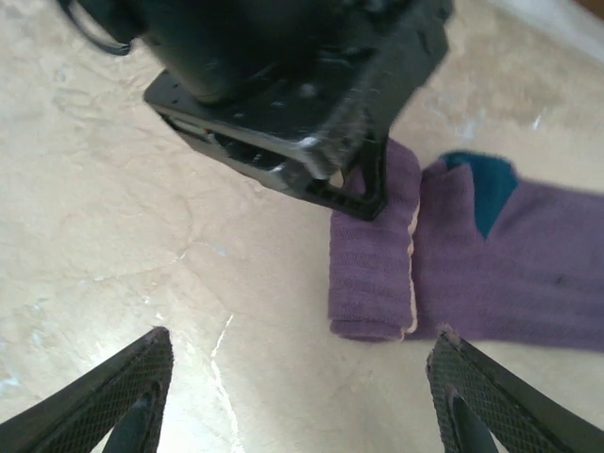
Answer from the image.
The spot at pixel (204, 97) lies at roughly 4.4 in from the camera.
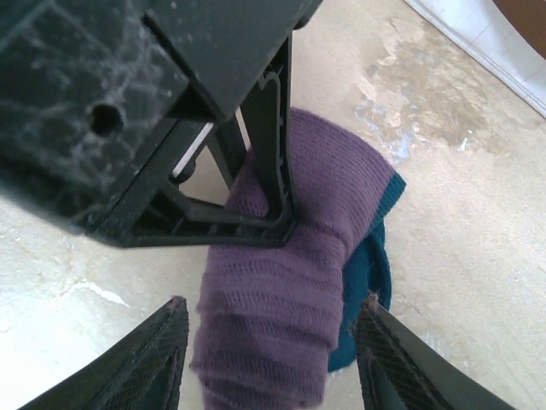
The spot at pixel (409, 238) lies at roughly 6.9 in from the camera.
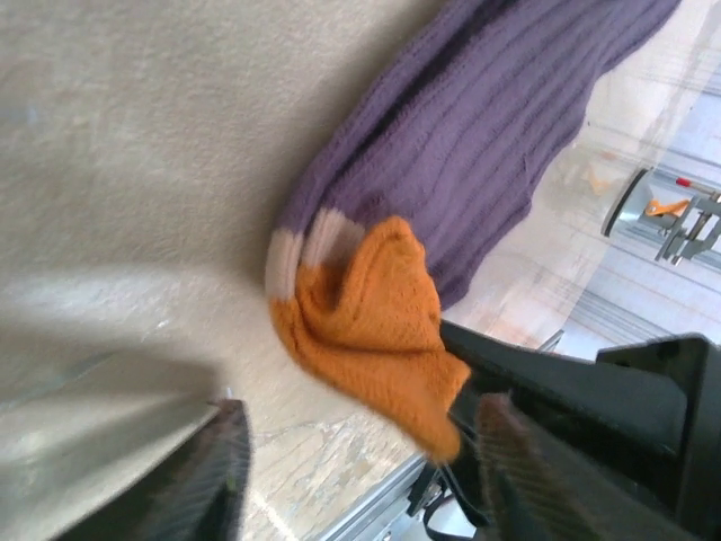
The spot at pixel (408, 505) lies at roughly 13.6 in from the camera.
